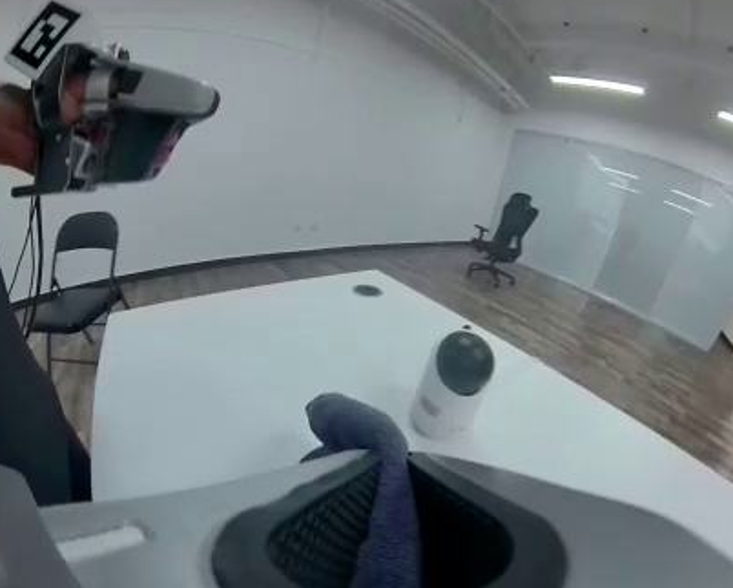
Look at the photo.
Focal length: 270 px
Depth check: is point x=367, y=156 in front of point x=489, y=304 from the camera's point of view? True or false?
False.

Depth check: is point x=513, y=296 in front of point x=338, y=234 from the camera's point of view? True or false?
True.

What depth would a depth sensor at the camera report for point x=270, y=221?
2.65 metres.

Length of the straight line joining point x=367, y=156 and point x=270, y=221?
1.27 metres.

